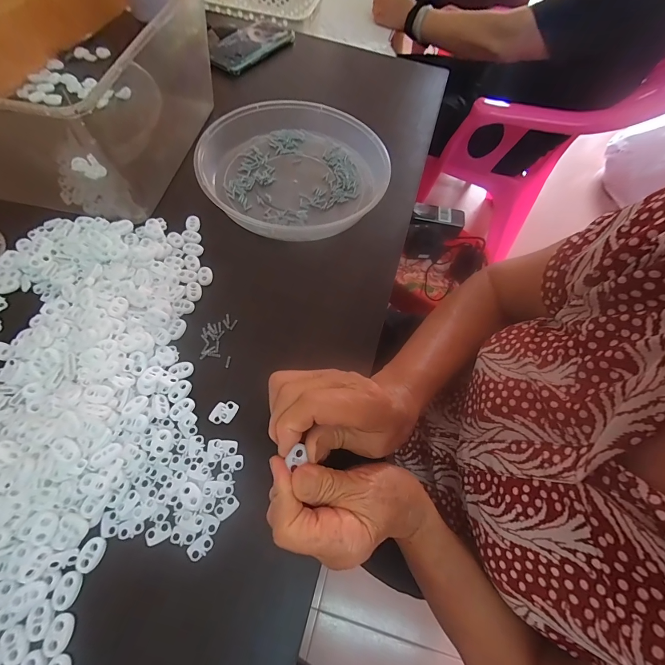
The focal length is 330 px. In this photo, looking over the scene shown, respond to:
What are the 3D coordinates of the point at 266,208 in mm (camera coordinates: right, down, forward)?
(-83, -156, 417)

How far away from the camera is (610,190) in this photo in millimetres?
1659

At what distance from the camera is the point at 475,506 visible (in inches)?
10.76

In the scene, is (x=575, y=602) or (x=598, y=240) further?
(x=598, y=240)

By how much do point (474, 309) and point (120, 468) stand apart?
34.8 centimetres

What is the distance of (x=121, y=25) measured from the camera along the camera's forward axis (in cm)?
60.0

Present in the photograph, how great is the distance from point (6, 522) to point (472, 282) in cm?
44.4

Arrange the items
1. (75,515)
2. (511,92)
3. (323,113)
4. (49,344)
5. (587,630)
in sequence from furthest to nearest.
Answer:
(511,92), (323,113), (49,344), (75,515), (587,630)

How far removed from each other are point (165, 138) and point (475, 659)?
25.77 inches

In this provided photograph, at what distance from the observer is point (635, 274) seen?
7.71 inches

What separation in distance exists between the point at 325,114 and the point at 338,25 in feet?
2.218

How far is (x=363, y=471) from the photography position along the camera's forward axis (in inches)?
8.89

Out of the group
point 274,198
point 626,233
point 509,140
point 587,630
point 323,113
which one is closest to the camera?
point 587,630

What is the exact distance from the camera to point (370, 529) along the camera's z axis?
0.664 ft

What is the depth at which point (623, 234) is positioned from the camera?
219 mm

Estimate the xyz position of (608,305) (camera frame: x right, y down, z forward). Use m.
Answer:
(0.182, -0.018, 0.218)

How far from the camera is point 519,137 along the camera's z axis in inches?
33.25

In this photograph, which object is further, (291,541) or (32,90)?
(32,90)

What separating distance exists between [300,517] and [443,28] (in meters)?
1.095

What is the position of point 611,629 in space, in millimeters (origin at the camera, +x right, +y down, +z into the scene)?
(150, 159, 178)

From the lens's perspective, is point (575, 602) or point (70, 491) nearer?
point (575, 602)

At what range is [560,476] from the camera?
208 millimetres

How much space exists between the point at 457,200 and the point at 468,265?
99.3 cm
